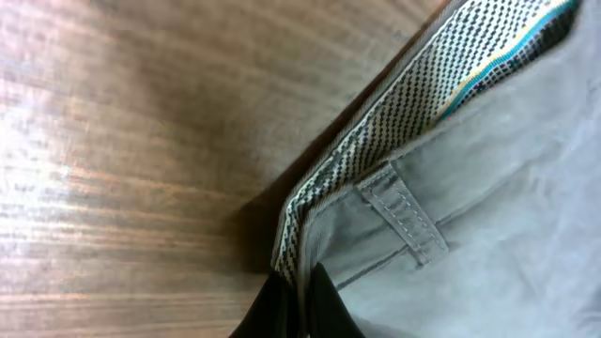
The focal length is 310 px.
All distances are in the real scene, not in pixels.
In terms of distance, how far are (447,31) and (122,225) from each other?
0.10 m

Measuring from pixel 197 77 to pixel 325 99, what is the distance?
30 millimetres

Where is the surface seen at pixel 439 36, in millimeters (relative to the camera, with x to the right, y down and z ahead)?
(36, -35, 79)

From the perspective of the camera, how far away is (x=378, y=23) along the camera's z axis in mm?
71

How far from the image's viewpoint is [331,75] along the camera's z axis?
0.239ft

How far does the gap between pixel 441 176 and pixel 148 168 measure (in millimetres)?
92

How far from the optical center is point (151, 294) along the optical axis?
85 millimetres

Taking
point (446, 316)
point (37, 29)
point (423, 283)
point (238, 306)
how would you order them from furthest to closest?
1. point (446, 316)
2. point (423, 283)
3. point (238, 306)
4. point (37, 29)

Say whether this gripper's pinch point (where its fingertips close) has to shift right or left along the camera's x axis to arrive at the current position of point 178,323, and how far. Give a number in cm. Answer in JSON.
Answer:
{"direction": "left", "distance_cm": 3.7}

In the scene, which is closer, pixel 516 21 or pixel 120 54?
pixel 120 54

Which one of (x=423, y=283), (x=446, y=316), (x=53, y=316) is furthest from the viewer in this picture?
(x=446, y=316)

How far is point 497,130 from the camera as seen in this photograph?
0.11m

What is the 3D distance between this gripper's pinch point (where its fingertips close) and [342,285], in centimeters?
2.7

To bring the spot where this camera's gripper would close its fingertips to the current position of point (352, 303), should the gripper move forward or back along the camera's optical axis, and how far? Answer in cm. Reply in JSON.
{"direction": "forward", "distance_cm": 3.0}

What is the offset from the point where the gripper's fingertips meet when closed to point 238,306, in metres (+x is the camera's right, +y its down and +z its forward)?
(-0.020, 0.011, 0.005)

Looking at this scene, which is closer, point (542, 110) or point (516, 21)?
point (516, 21)

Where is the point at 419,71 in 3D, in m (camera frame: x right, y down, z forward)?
(0.031, -0.026, 0.081)

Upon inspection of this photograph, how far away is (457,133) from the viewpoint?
0.321ft

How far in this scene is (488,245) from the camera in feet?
0.50

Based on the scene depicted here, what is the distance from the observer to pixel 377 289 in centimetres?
12.7

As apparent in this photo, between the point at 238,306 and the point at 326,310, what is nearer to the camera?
the point at 326,310

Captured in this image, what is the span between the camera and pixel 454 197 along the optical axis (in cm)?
11.5

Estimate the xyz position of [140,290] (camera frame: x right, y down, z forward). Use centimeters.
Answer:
(-4.4, 3.3, 8.3)

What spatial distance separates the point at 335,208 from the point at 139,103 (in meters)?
0.06

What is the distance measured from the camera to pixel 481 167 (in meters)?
0.11

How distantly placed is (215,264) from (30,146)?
2.02 inches

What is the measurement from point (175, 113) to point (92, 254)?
0.04 meters
